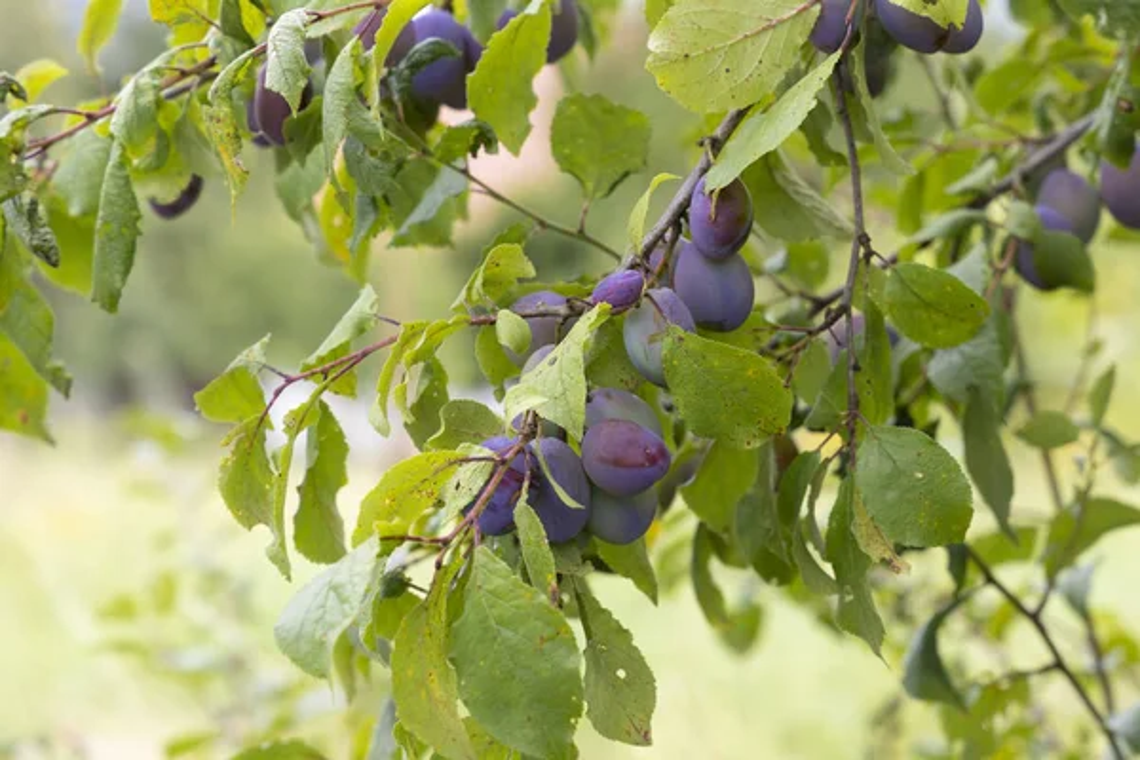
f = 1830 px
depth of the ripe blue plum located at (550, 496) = 66.2 cm
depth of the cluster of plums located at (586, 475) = 67.8 cm
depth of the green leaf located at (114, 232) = 78.0 cm
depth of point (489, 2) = 82.6 cm
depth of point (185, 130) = 85.2 cm
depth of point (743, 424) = 68.7 cm
